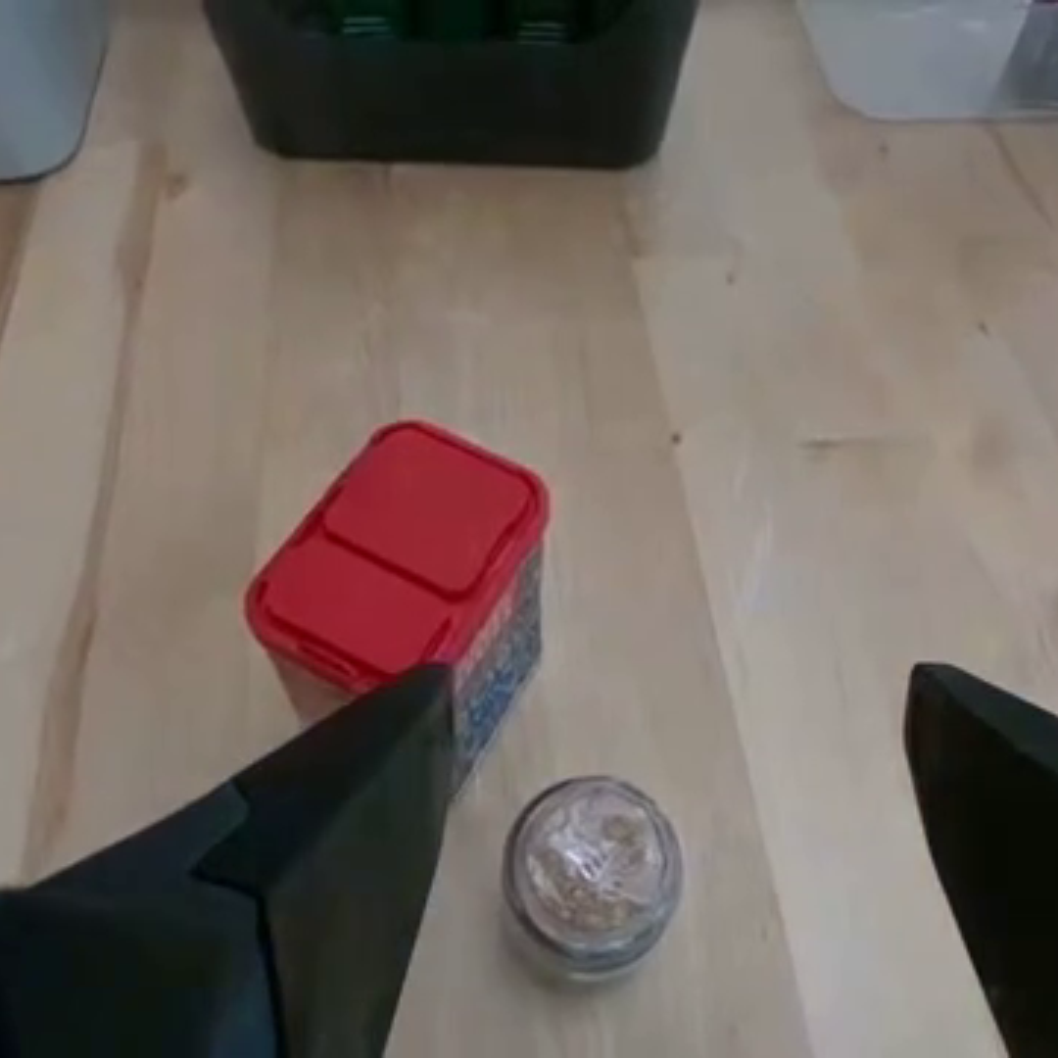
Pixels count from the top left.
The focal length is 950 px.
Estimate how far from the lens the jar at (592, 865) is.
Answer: 19.8 centimeters
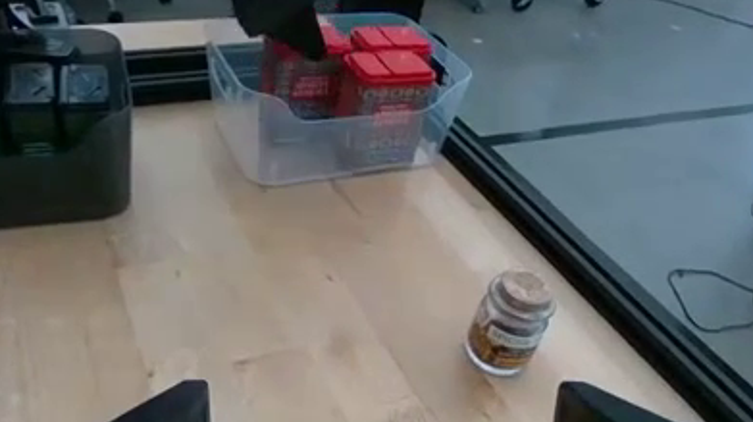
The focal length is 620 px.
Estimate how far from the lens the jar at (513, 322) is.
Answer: 35.3 centimeters
